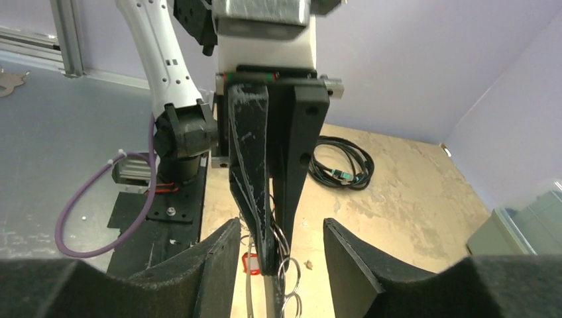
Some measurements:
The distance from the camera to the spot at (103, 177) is 18.2 in.
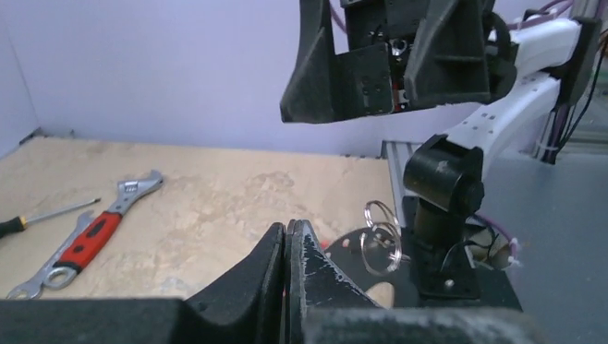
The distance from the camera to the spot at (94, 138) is 34.0 in.
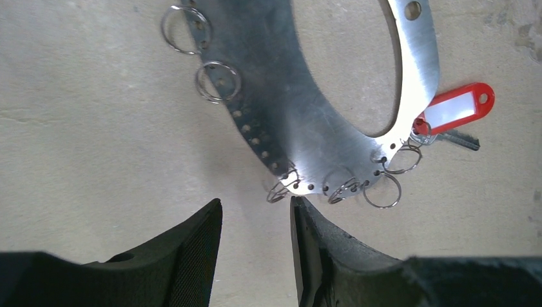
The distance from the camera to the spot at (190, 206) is 6.8 in.
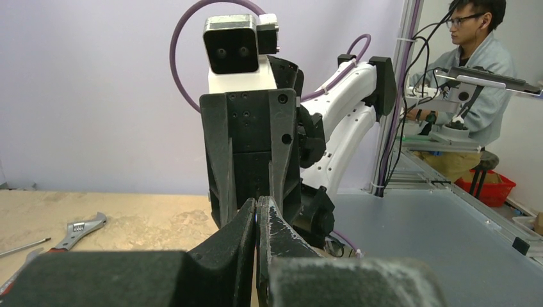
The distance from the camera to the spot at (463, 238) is 24.4 in.
